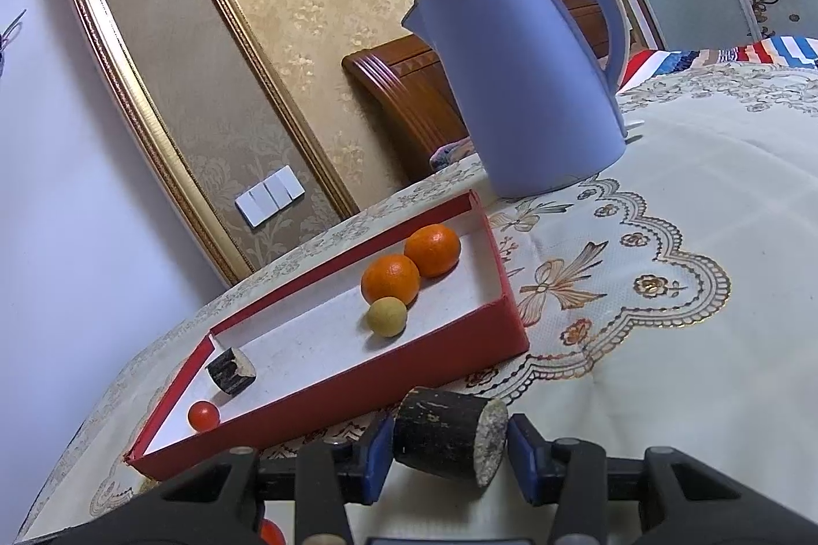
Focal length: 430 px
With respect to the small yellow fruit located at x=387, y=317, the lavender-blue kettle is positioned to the right in the frame.
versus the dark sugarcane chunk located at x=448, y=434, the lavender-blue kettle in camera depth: farther
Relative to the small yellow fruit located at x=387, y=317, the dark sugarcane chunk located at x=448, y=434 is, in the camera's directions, 4 centimeters right, 3 centimeters down and 15 centimeters back.
